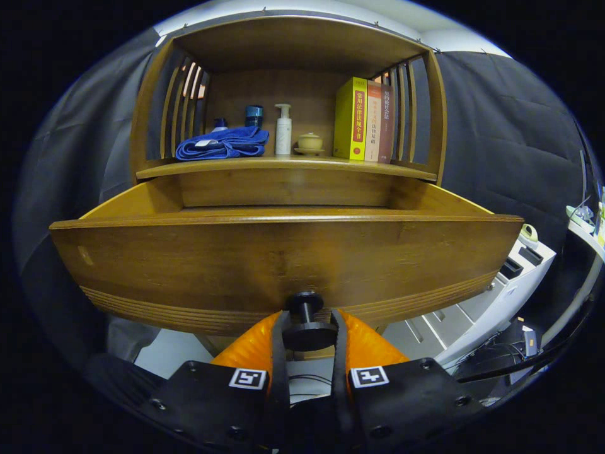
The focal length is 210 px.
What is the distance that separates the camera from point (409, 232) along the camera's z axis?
0.13 m

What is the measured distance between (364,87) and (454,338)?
2.475 ft

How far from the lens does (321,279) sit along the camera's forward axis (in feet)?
0.46

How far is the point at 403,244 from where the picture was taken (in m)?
0.14

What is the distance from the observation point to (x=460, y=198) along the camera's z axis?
0.24 metres

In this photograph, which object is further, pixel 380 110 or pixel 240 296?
pixel 380 110

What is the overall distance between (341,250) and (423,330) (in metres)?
0.53

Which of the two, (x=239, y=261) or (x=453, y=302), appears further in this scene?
(x=453, y=302)

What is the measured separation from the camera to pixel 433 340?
0.38 meters

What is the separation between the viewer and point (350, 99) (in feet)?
1.41

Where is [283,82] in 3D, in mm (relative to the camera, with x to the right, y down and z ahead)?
(-67, -540, 505)

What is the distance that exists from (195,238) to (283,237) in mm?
56

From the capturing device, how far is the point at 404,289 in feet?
0.52

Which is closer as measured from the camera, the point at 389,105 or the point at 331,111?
the point at 389,105

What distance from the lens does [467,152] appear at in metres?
0.82

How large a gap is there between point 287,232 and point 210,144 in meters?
0.34

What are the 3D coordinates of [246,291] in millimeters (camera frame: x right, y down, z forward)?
(-41, 52, 138)
